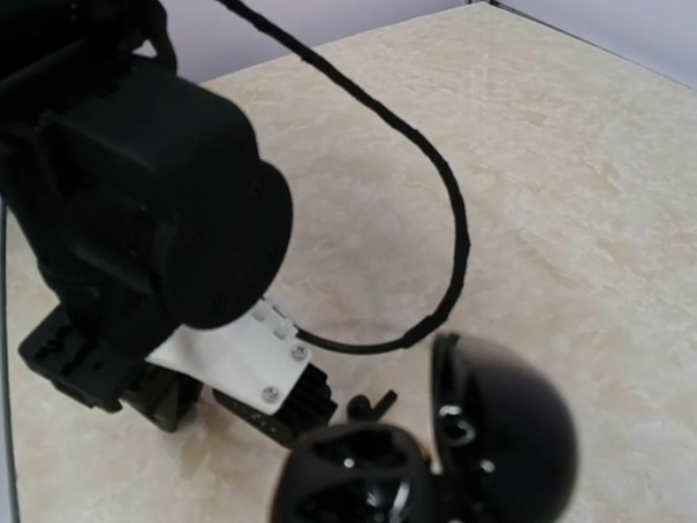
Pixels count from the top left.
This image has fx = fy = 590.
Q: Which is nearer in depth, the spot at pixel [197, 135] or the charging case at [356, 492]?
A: charging case at [356, 492]
